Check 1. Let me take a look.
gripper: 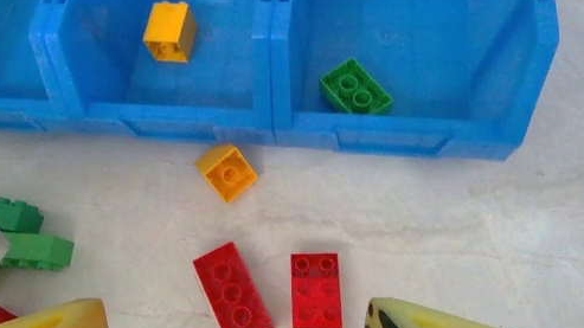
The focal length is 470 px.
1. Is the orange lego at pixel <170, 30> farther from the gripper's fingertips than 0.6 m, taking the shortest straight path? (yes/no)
no
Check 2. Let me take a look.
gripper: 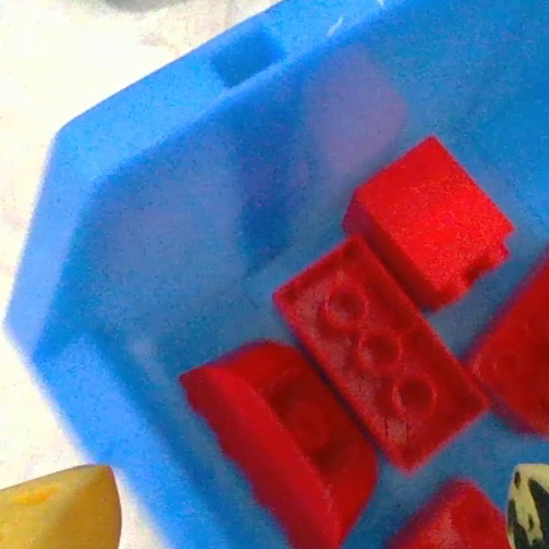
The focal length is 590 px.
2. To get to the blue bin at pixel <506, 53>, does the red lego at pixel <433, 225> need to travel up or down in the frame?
up
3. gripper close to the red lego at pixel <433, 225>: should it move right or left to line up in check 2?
right
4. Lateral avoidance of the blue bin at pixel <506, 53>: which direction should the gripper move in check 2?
left
